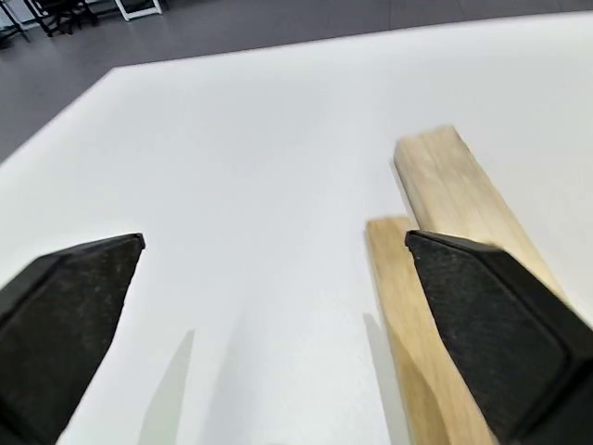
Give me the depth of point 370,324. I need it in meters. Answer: 0.140m
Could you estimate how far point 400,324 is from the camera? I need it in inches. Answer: 5.1in
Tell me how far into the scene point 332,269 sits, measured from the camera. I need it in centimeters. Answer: 16.6cm
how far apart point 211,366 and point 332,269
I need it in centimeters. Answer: 8.3cm
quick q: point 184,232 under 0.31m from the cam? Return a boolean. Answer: true
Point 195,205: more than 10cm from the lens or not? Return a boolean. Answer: true
